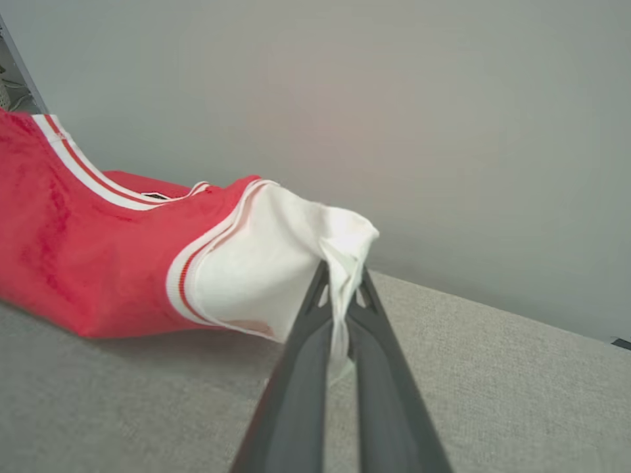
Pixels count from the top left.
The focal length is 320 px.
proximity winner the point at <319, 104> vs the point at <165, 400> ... point at <165, 400>
